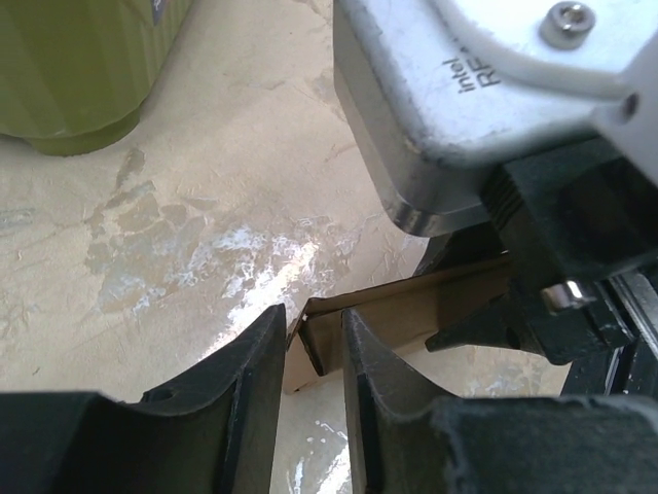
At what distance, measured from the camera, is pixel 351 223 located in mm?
291

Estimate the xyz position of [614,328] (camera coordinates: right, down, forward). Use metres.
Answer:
(0.058, 0.016, 0.083)

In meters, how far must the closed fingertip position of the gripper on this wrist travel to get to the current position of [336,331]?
0.02

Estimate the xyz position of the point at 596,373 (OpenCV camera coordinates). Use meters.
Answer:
(0.196, 0.092, 0.298)

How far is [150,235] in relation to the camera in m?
0.25

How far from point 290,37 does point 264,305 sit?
9.76 inches

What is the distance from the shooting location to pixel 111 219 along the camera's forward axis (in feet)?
0.82

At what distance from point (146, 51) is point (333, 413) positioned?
24.3cm

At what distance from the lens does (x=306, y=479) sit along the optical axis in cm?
21.7

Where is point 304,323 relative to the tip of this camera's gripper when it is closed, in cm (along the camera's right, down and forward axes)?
(-0.5, 0.6, 1.7)

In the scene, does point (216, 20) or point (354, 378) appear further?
point (216, 20)

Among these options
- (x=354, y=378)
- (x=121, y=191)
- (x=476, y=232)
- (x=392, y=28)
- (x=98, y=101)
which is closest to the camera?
(x=392, y=28)

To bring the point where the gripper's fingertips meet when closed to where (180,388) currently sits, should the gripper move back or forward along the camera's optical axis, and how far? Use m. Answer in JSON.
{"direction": "back", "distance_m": 0.072}

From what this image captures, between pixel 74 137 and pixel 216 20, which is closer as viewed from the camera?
pixel 74 137

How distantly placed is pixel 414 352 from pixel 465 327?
111 mm

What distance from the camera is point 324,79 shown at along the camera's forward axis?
1.131 feet

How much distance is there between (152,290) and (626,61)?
245 mm

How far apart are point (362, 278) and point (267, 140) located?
0.416 feet

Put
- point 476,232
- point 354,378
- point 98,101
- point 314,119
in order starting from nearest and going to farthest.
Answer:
1. point 354,378
2. point 476,232
3. point 98,101
4. point 314,119

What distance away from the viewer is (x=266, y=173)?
29.1 centimetres

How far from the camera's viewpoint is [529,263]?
1.94 inches

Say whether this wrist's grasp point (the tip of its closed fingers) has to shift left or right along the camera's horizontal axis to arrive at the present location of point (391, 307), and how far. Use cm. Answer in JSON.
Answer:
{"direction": "right", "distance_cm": 3.3}

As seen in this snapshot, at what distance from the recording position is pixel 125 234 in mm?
248

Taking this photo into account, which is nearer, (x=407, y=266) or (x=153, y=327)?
(x=153, y=327)

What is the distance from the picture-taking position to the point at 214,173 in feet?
0.92

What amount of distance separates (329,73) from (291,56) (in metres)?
0.04

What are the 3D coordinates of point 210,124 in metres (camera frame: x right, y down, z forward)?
(-0.093, -0.094, 0.297)
